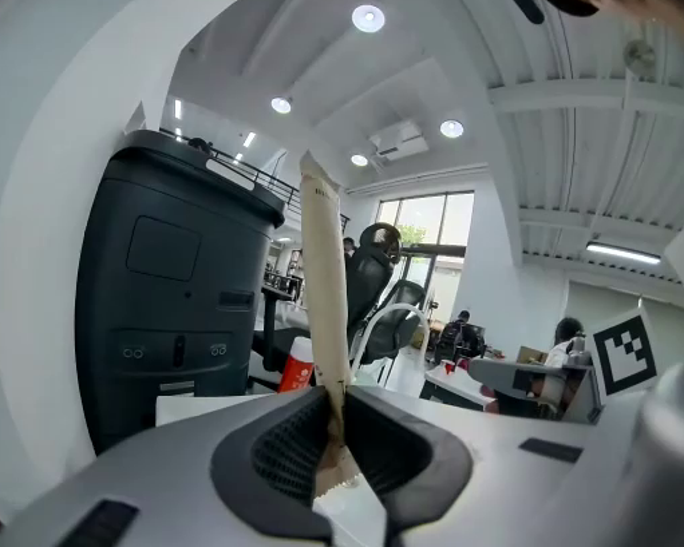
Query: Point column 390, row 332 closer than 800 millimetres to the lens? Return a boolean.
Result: False
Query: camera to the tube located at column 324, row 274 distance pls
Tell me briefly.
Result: The tube located at column 324, row 274 lies at roughly 10.7 centimetres from the camera.
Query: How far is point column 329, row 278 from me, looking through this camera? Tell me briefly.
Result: Looking through the camera, point column 329, row 278 is about 10.7 centimetres away.
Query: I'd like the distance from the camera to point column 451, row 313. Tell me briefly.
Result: Point column 451, row 313 has a depth from the camera of 417.9 centimetres.
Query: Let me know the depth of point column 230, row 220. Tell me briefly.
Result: The range from the camera to point column 230, row 220 is 48.8 centimetres.
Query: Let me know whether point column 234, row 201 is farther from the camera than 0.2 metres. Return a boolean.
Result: True
